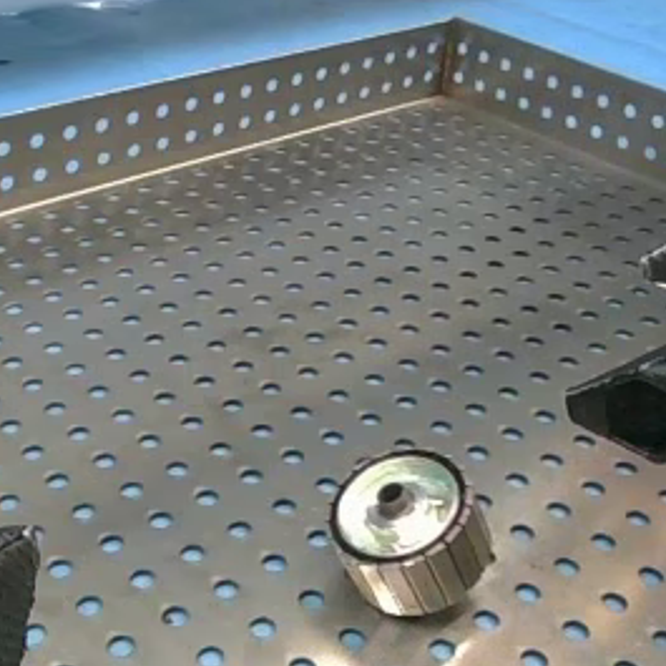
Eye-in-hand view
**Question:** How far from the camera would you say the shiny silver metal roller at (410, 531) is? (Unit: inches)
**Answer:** 9.9in or so.

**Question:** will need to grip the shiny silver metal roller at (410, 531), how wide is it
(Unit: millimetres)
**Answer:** I'd put it at 37mm.

